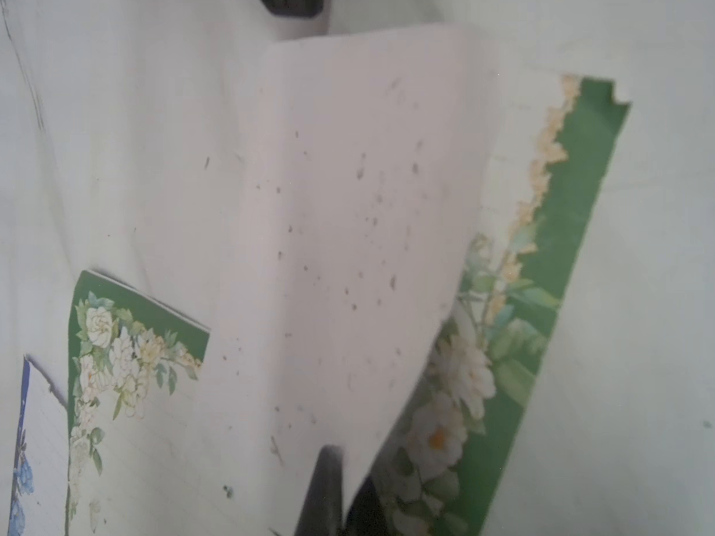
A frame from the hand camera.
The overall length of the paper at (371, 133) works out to 124 millimeters.
